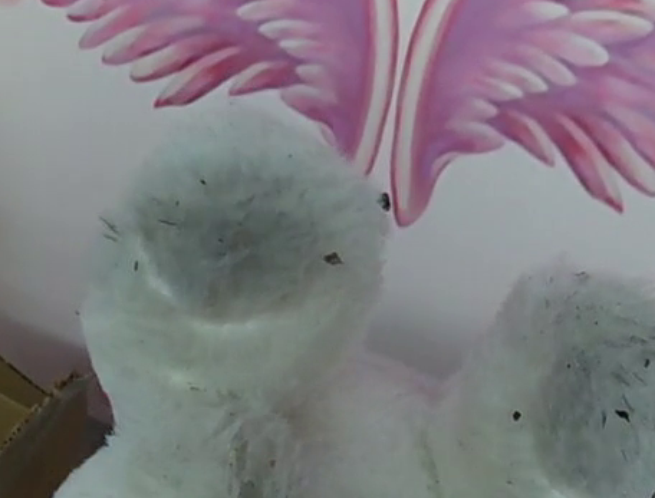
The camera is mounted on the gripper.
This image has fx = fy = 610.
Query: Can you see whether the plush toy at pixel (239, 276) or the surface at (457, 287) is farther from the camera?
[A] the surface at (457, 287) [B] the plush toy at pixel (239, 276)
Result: [A]
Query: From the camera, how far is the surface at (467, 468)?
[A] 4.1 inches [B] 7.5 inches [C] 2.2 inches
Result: [A]
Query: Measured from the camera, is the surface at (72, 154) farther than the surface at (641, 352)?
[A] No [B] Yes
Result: [B]
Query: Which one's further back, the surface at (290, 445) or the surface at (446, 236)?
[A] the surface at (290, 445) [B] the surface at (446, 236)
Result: [B]
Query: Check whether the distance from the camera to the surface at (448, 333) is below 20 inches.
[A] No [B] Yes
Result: [B]
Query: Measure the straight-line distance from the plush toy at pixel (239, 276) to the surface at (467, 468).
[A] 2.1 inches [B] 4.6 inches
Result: [A]
